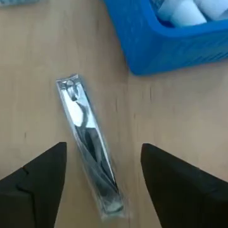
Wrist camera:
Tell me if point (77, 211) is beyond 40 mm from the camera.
Yep.

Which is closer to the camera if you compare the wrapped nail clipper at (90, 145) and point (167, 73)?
The wrapped nail clipper at (90, 145).

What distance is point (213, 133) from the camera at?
Roughly 134 mm.

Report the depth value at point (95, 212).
Roughly 105 mm.

